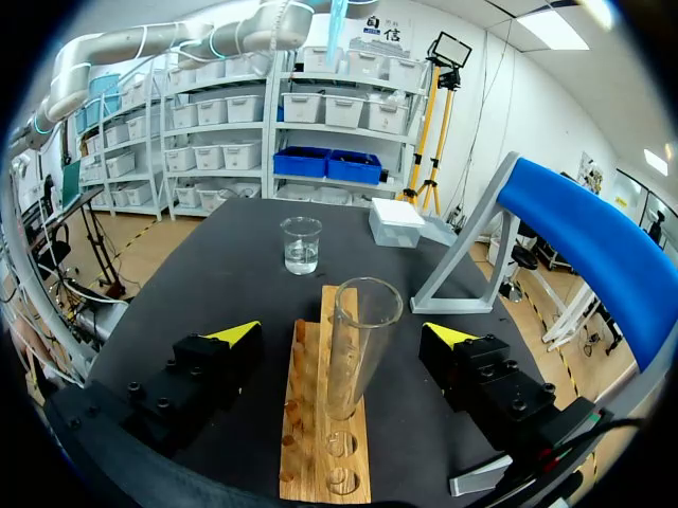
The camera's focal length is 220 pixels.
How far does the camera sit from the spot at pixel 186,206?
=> 1.9 meters or so.
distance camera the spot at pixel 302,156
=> Around 2.0 meters.
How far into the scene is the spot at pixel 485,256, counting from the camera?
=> The depth is 2.1 meters.
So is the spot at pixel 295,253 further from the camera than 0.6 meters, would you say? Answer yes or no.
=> no
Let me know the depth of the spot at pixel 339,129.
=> I'd say 1.5 meters.
